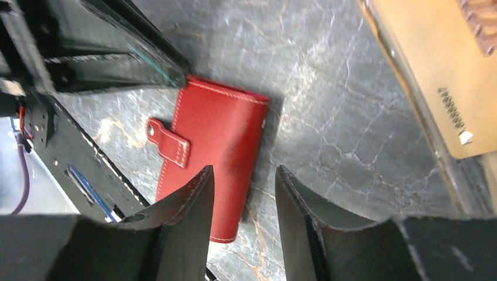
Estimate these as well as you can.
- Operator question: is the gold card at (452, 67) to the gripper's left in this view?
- no
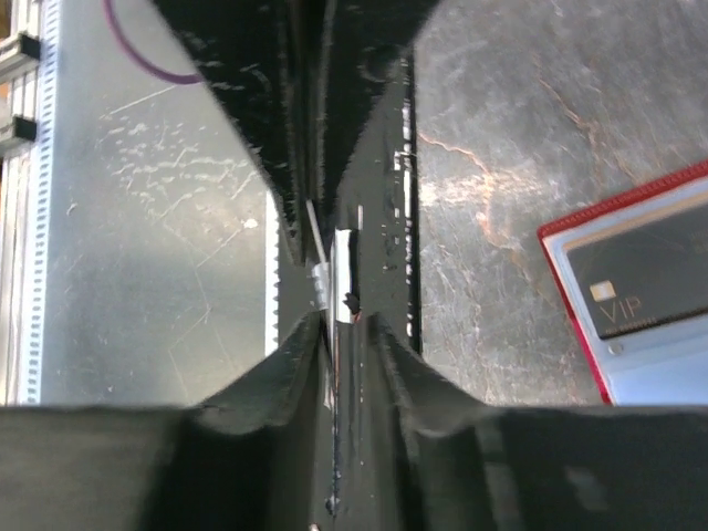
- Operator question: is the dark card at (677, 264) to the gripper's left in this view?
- no
